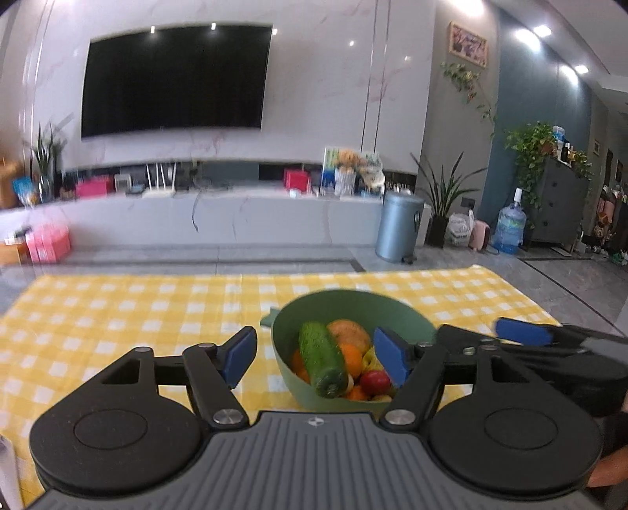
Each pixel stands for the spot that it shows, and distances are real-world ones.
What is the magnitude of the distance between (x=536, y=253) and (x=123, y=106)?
12.029 feet

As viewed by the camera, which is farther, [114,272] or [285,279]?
[114,272]

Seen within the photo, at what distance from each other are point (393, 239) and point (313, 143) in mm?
812

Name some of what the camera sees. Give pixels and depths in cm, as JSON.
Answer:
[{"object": "cucumber", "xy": [322, 363], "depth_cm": 22.9}, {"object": "green bowl", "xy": [353, 310], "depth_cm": 39.6}, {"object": "yellow checked tablecloth", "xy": [117, 313], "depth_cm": 39.7}]

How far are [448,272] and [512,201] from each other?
2329mm

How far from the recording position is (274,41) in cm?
144.6

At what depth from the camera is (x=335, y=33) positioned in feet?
4.925

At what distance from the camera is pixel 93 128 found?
1306 mm

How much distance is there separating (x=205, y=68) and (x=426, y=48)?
157.4 centimetres

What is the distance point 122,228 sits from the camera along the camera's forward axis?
1.477 meters

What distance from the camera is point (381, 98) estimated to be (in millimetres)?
1773

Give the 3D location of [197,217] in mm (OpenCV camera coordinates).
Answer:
(-676, -257, 1582)

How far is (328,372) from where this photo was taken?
216 millimetres

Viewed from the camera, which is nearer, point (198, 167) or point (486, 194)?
point (198, 167)

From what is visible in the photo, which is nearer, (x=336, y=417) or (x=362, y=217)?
(x=336, y=417)

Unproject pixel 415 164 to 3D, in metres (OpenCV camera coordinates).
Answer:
(0.758, -0.740, 2.038)

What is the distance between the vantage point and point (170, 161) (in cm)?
163.0

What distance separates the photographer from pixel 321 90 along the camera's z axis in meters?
1.665
